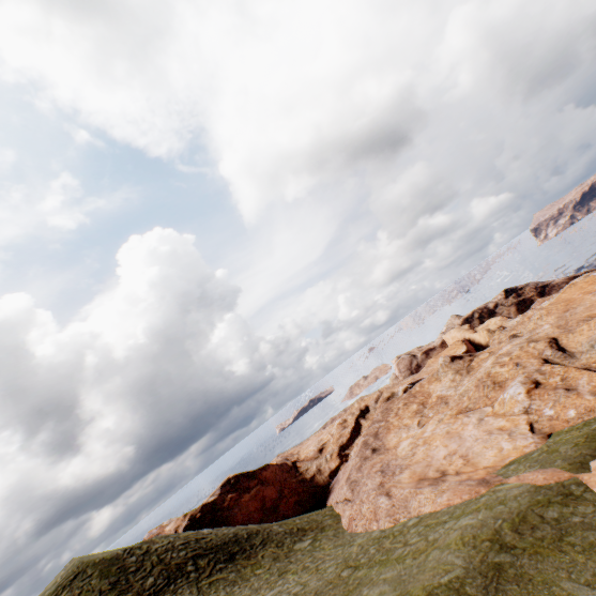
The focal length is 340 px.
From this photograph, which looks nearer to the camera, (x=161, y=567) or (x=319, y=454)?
(x=161, y=567)

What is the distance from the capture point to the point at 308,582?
18340 millimetres

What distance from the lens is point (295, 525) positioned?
3037cm

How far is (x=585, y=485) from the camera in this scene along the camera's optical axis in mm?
14269

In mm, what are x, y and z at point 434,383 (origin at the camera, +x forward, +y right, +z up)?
(49020, 19544, -12256)

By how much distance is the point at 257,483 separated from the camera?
44.5 metres

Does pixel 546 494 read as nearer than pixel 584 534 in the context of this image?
No

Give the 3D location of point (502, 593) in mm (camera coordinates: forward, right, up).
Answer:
(10490, 6196, -8959)

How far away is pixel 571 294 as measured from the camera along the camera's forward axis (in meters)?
40.0

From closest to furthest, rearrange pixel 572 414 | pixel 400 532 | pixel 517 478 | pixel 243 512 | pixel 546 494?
pixel 546 494
pixel 517 478
pixel 400 532
pixel 572 414
pixel 243 512

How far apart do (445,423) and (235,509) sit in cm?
2584

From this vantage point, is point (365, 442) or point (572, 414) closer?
point (572, 414)

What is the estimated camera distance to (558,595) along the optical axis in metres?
9.64

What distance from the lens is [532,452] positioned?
20.7 m

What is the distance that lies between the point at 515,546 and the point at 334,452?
4568cm

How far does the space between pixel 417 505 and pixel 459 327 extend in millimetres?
65780

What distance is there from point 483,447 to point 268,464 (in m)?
31.7

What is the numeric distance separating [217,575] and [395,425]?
25999 millimetres

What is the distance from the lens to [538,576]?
417 inches

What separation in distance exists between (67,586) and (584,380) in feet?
129

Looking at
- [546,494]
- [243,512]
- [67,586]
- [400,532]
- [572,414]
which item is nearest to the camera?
[546,494]

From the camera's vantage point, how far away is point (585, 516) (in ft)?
41.0

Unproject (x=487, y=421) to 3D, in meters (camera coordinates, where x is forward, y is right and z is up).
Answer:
(26.96, 14.83, -9.66)
